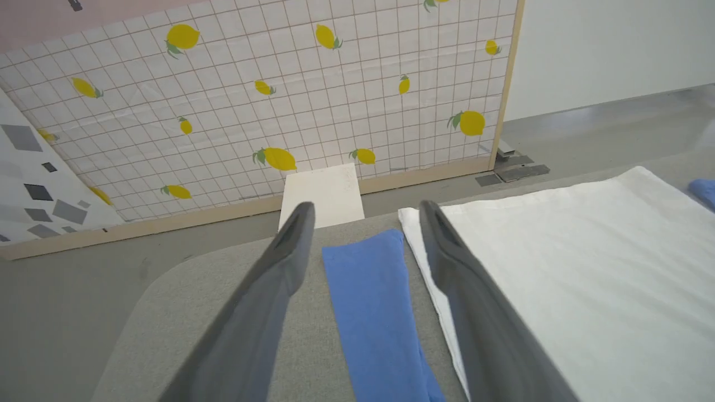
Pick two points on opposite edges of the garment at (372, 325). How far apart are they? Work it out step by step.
True span ≈ 7.1 cm
Opposite edges: (340, 334), (413, 316)
Span in the image = √((413 − 340)² + (334 − 316)²) = 75 px
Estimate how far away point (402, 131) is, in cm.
81.3
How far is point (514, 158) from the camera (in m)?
1.000
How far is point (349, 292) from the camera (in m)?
0.285
